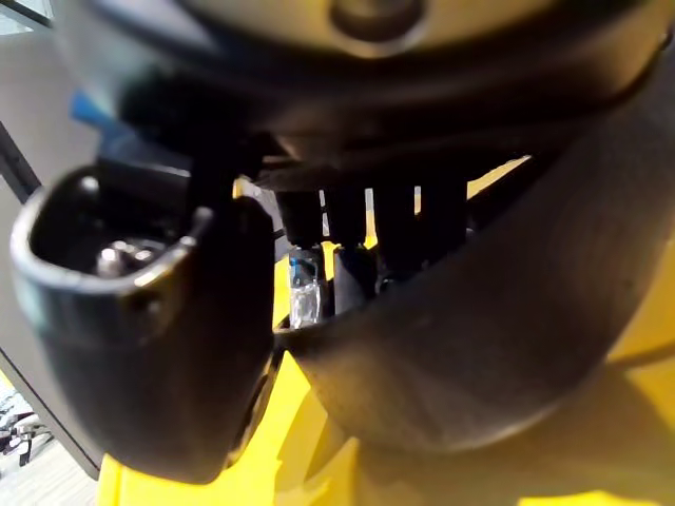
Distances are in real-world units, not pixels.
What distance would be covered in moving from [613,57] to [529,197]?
0.025m

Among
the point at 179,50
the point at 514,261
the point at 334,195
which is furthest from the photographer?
the point at 334,195

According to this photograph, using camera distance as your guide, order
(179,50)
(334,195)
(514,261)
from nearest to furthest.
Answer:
1. (179,50)
2. (514,261)
3. (334,195)

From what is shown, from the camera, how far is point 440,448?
0.097m

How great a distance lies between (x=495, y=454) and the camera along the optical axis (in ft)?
0.388

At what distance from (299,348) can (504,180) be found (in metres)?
0.072

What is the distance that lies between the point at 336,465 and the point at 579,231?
0.360 feet

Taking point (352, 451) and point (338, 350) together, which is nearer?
point (338, 350)

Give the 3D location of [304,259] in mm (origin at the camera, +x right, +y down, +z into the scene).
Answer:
(-15, 0, 117)

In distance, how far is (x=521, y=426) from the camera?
0.087 metres

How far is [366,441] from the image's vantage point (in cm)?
11.8

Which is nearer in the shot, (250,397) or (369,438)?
(250,397)

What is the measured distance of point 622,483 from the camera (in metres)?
0.087

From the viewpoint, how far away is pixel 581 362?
0.082m

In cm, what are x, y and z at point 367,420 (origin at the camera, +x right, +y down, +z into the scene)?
(0.7, 5.0, 10.0)

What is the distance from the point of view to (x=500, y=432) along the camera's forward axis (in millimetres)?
89

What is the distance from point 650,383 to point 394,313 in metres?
0.102

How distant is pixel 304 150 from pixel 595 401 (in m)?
0.123

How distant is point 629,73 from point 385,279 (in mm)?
72

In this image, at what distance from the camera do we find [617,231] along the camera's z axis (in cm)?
6.8

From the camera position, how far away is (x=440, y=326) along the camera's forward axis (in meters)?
0.071

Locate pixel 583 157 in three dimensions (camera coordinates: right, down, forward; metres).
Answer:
(0.045, -0.019, 0.060)

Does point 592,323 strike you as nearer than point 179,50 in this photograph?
No
